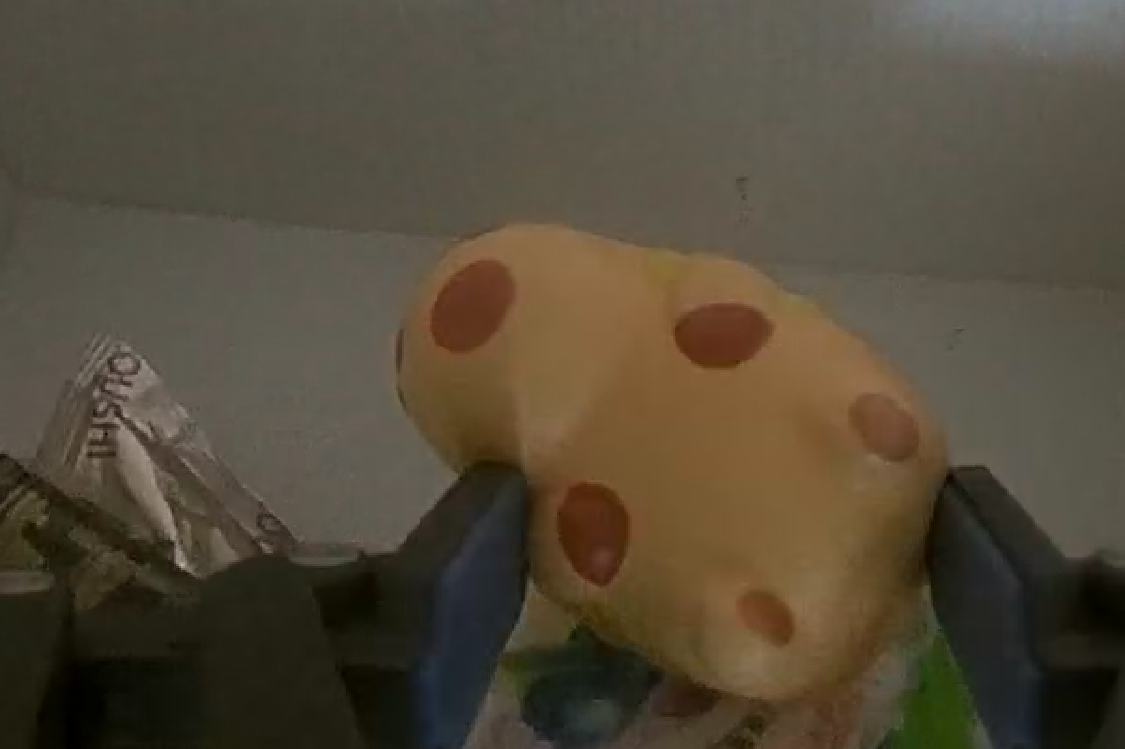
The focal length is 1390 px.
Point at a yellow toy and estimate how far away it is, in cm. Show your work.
Position in the image: (729, 467)
Endpoints: (568, 608), (767, 280)
Size in pixels = √((767 − 568)² + (608 − 280)²) = 384 px
Physical size ≈ 4.0 cm
Depth = focal length × physical size ÷ size in pixels = 1390 × 4.0 ÷ 384 = 14.5 cm
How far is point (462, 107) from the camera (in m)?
0.269
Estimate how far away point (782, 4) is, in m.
0.239
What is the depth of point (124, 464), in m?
0.211
